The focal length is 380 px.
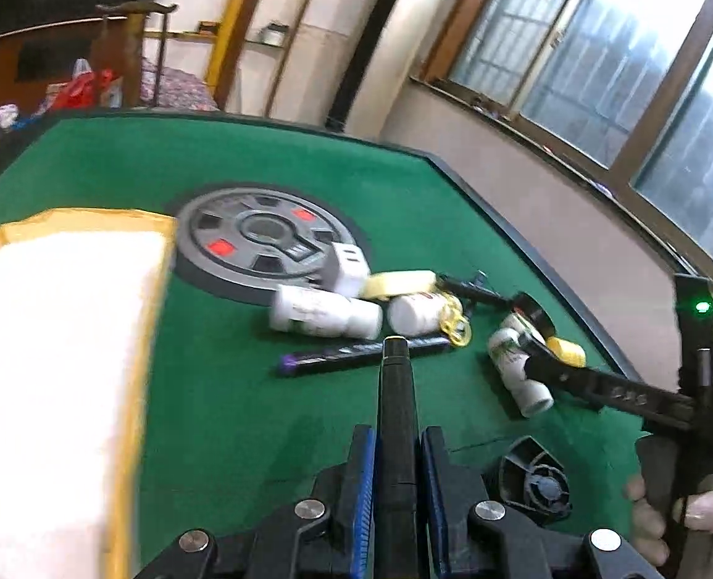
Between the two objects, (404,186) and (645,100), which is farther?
(645,100)

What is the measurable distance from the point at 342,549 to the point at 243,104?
2.375 metres

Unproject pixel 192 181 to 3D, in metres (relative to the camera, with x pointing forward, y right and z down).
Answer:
(0.429, -0.204, -0.138)

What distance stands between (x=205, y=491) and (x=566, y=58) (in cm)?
190.2

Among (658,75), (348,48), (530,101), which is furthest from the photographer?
(348,48)

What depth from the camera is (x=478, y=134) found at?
1.576m

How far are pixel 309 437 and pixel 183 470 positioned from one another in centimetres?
8.2

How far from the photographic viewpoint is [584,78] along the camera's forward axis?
122.8 cm

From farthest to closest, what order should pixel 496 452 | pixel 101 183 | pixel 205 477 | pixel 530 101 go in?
pixel 530 101, pixel 101 183, pixel 496 452, pixel 205 477

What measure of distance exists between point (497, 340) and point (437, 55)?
6.722 ft

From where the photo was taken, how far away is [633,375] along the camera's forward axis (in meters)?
0.401

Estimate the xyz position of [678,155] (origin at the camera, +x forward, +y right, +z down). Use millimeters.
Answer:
(887, 1064, -511)

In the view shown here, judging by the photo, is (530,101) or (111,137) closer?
(111,137)

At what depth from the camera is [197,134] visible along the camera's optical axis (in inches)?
22.07

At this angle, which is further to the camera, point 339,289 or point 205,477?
point 339,289

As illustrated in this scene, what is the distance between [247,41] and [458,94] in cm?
120.0

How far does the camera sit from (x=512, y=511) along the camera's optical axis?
6.3cm

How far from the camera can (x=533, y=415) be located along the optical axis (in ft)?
0.939

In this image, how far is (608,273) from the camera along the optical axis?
104.3 cm

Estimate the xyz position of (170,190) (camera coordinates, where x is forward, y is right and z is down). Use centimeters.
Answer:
(39.8, -21.9, -12.1)

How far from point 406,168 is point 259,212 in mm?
404

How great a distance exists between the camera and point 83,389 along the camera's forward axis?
184 mm

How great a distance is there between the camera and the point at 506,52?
5.396ft
